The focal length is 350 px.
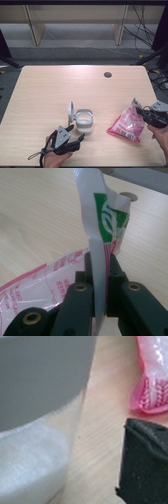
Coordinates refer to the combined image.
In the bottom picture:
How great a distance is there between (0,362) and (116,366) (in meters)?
0.210

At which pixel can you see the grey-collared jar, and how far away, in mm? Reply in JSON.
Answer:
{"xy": [0, 387], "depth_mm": 102}

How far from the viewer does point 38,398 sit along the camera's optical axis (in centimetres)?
11.4

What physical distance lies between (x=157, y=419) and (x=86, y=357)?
133 millimetres

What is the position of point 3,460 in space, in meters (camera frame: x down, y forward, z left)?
(0.016, 0.131, 0.031)

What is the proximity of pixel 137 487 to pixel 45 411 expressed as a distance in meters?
0.041

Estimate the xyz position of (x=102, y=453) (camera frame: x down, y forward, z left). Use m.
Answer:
(0.020, 0.214, -0.010)

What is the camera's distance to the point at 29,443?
13.4cm

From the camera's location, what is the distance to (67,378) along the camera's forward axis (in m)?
0.122

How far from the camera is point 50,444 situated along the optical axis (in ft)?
0.470

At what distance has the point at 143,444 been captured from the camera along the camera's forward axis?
95 millimetres

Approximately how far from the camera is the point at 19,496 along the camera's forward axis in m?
0.149

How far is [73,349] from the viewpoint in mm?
117

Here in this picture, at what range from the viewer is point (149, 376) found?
24.9cm
